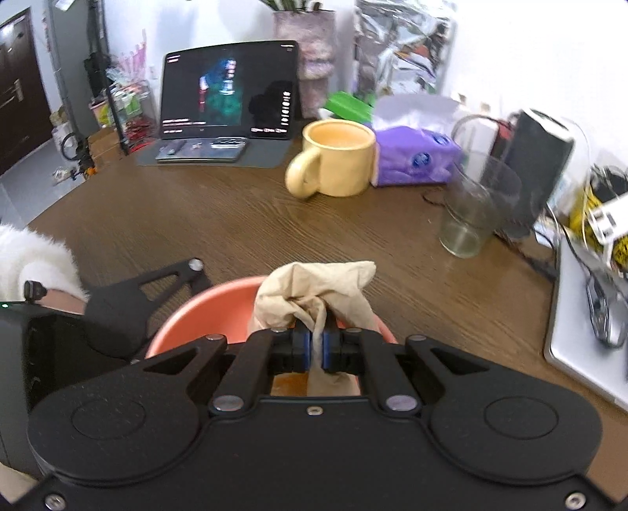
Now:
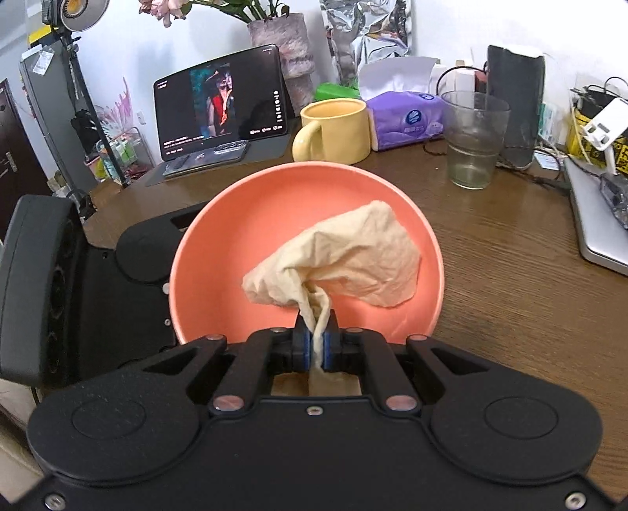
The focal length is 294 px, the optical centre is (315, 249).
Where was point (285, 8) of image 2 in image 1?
[317, 4]
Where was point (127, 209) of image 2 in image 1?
[115, 188]
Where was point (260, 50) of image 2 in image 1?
[280, 44]
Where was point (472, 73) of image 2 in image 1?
[495, 127]
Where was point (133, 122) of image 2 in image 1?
[144, 74]
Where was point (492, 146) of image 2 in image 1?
[490, 221]
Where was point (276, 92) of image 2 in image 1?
[286, 94]
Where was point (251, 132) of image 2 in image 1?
[253, 129]
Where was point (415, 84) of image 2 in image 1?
[432, 122]
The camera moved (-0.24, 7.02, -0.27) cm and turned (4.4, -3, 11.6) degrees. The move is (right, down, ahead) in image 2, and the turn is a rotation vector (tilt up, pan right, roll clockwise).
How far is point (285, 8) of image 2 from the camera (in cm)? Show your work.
Same point in image 1: (317, 4)
Lens distortion: too large to triangulate
Depth ≈ 42.5 cm
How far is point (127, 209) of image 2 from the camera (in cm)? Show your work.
Same point in image 1: (115, 188)
Lens distortion: too large to triangulate
Depth ≈ 45.4 cm
